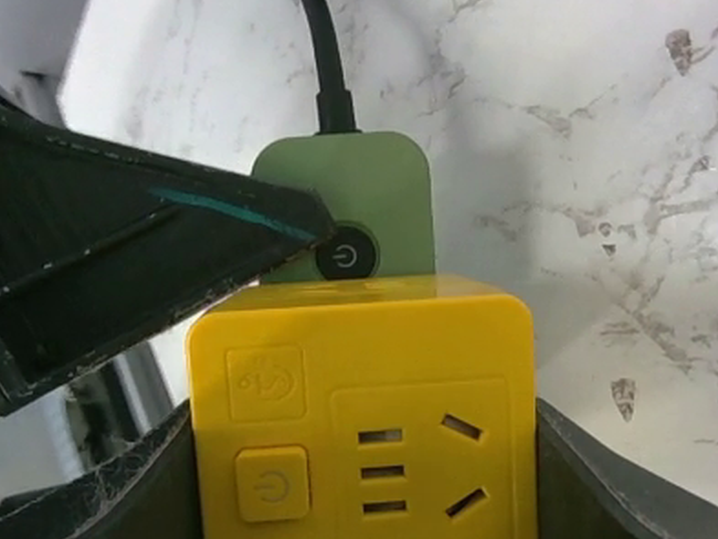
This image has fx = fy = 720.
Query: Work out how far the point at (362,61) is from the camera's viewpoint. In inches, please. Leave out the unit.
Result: 10
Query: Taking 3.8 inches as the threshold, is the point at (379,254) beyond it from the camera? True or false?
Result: true
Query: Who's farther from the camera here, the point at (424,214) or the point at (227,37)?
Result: point at (227,37)
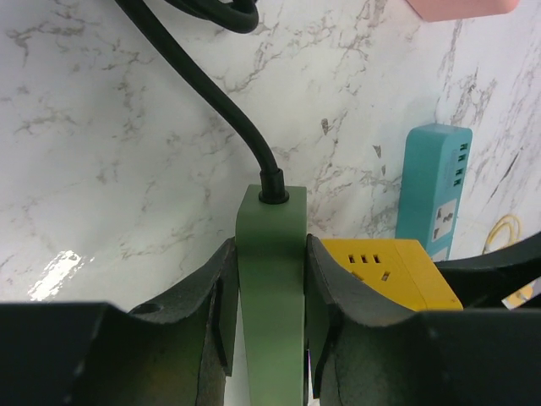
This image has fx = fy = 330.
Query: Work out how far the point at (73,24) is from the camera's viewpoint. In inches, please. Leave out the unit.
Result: 5
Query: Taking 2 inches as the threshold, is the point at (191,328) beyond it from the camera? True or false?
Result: true
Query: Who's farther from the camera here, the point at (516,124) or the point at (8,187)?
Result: point at (516,124)
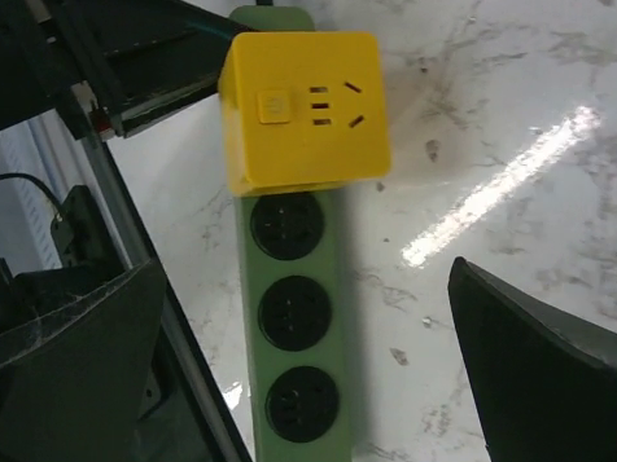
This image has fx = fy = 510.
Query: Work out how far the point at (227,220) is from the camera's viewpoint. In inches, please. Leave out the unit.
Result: 13
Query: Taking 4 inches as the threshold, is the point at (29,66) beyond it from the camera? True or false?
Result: true
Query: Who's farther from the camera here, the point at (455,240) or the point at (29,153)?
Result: point at (29,153)
